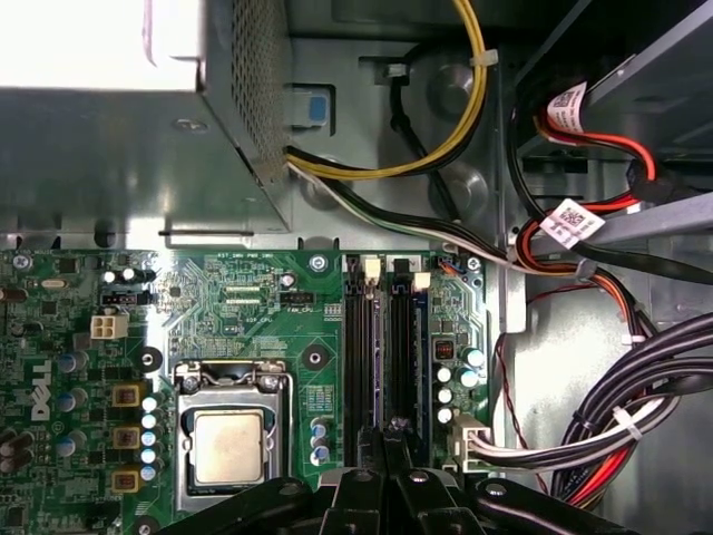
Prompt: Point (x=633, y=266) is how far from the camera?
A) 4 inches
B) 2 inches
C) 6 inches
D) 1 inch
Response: C

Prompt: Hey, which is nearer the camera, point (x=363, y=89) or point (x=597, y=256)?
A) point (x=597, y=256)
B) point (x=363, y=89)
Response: A

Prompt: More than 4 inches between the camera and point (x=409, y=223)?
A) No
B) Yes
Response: B

